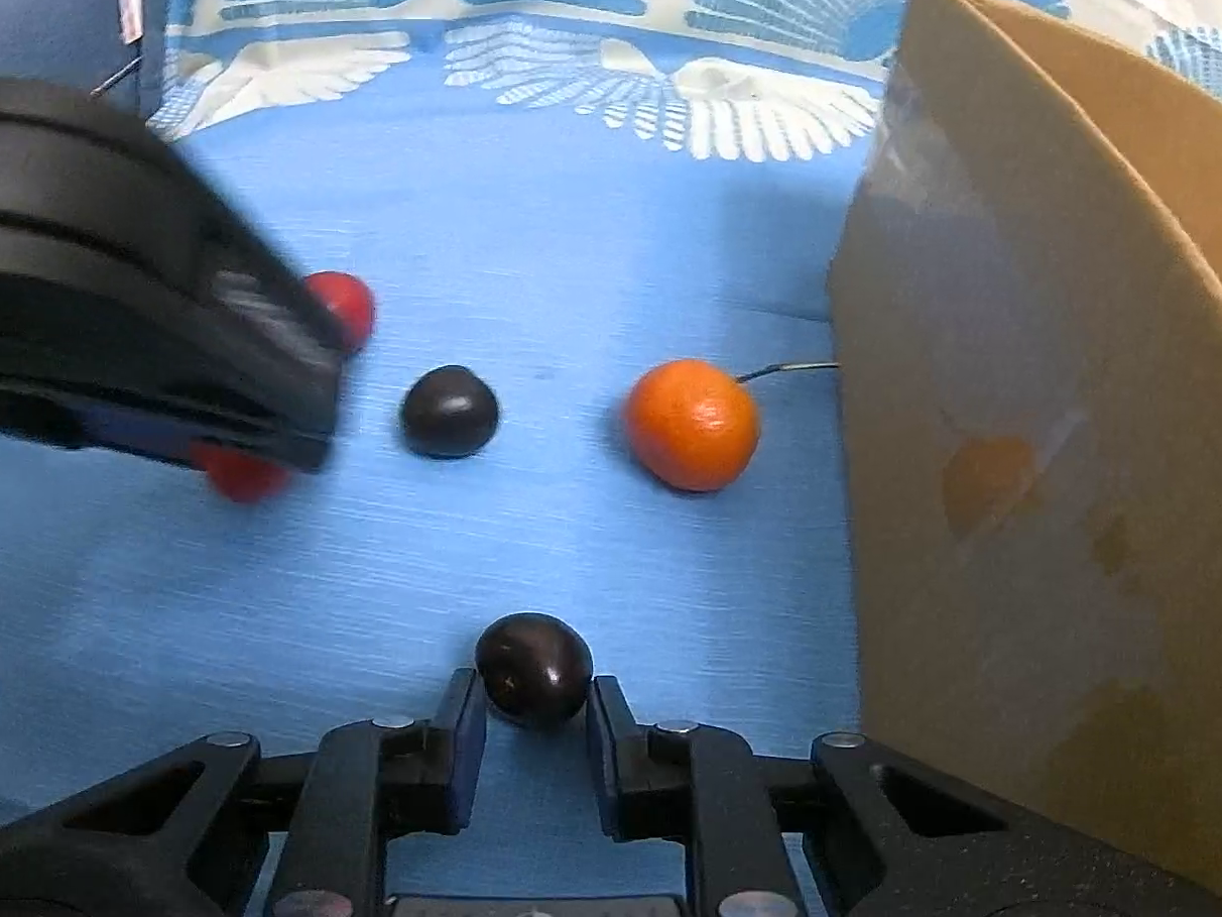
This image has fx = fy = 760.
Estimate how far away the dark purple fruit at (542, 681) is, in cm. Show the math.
True size ≈ 2.3 cm
Edges: (509, 615), (564, 724)
Size in pixels = √((564 − 509)² + (724 − 615)²) = 122 px
Distance from the camera = focal length × true size / size in pixels = 760 × 2.3 / 122 = 14.3 cm
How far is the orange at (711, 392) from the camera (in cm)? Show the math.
True size ≈ 3.2 cm
Edges: (675, 360), (759, 435)
Size in pixels = √((759 − 675)² + (435 − 360)²) = 113 px
Distance from the camera = focal length × true size / size in pixels = 760 × 3.2 / 113 = 21.5 cm
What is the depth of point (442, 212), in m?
0.296
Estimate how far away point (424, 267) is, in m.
0.275
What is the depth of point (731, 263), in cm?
28.4
